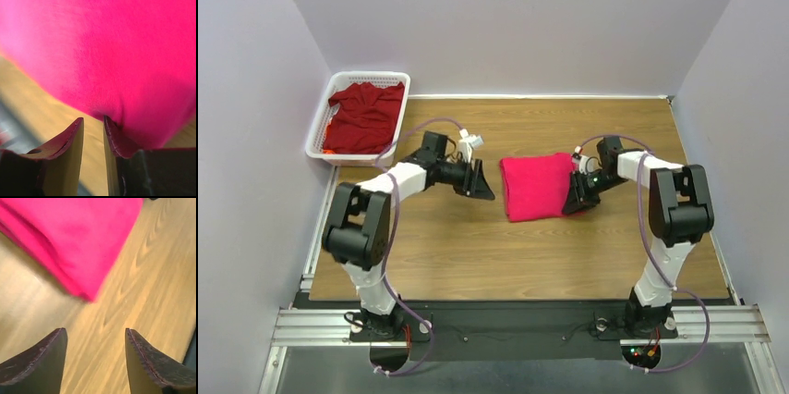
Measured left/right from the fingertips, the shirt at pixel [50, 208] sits 1.6in to the left.
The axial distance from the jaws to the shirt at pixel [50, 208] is 4.3in.
